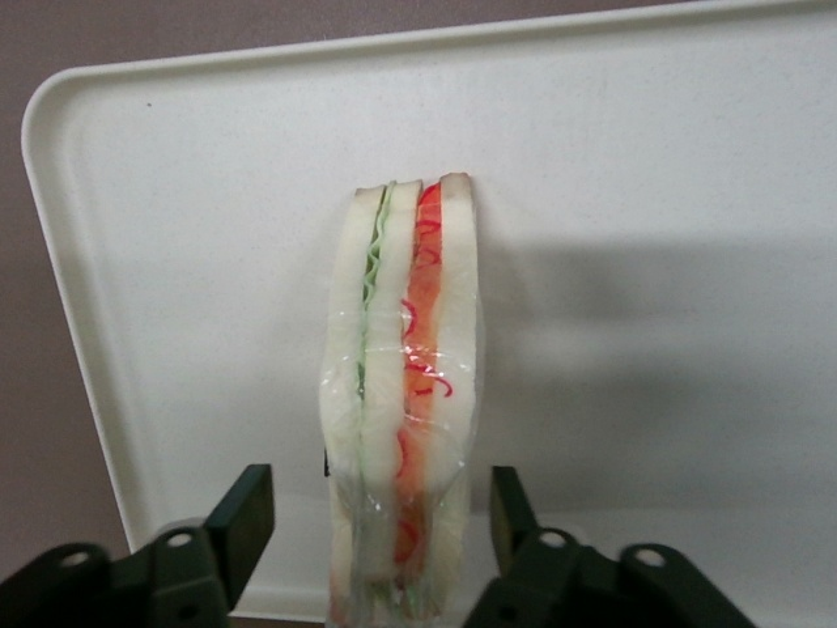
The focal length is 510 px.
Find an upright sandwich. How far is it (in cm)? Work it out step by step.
Pixel: (399, 393)
Edges: (319, 399), (476, 402)
Apparent size = √((476 − 319)² + (402 − 399)²) = 157 px
Physical size ≈ 4.5 cm
Distance = focal length × physical size ÷ apparent size = 510 × 4.5 ÷ 157 = 14.6 cm
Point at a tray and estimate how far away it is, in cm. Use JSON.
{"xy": [654, 170], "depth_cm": 18.6}
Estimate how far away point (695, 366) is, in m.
0.204
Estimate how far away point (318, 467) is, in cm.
24.4
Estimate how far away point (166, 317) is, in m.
0.232
